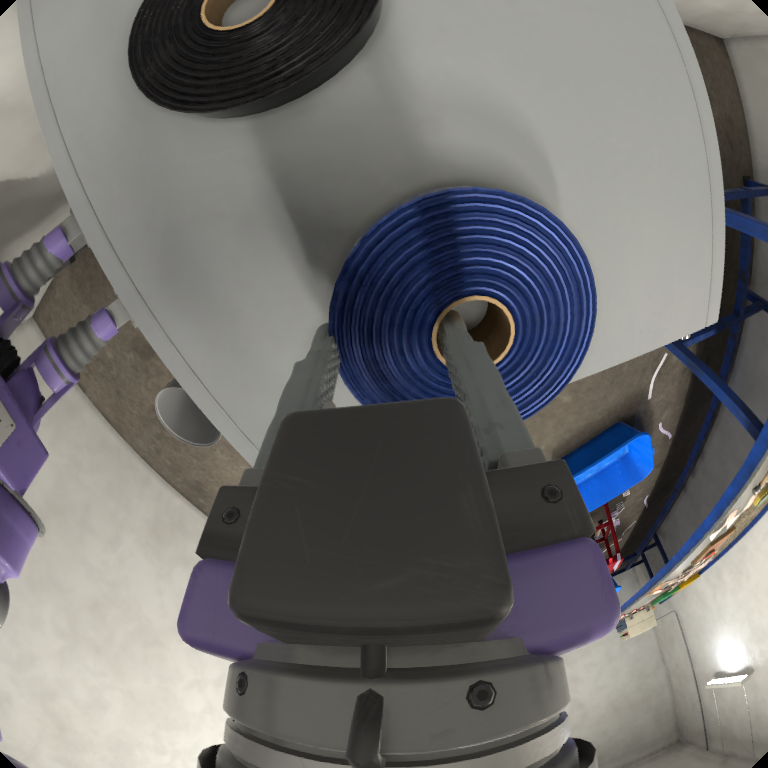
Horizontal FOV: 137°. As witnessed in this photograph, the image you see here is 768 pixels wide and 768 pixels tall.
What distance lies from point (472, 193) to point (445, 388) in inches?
3.87

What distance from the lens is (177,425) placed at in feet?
2.961

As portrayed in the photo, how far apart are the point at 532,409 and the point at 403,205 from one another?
0.135m

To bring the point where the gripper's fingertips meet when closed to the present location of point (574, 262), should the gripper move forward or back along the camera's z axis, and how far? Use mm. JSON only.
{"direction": "back", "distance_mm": 41}

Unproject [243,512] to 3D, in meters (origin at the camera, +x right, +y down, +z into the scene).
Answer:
(-0.030, 0.028, 0.061)

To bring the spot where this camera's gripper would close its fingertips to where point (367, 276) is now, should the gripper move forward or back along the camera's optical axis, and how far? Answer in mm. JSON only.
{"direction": "back", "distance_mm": 33}

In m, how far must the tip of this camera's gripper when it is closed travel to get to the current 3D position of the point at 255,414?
0.135

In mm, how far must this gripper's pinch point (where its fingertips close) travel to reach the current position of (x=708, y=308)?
289

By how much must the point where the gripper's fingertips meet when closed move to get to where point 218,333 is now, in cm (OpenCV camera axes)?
(-11.4, -0.6, 2.8)

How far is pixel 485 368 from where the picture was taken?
0.111 metres

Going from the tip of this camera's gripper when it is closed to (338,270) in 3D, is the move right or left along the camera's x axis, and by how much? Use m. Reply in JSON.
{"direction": "left", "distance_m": 0.029}

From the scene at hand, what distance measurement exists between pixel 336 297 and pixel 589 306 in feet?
0.416

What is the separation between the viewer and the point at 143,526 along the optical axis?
1.225 m

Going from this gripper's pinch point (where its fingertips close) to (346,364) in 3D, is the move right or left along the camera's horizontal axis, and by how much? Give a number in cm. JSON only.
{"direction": "left", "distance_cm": 2.1}

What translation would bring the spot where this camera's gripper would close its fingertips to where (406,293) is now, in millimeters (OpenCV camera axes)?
(7, -12, -28)

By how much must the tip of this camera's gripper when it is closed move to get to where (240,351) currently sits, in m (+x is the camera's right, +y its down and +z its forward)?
(-0.101, 0.006, 0.037)

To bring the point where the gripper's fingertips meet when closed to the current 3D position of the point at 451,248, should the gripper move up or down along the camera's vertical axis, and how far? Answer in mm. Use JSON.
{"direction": "up", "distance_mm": 29}

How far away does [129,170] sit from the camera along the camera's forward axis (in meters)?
0.123

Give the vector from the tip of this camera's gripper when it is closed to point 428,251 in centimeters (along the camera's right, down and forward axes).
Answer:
(1.6, -2.7, -4.0)

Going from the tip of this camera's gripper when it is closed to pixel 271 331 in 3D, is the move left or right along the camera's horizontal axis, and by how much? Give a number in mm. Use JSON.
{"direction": "left", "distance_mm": 75}
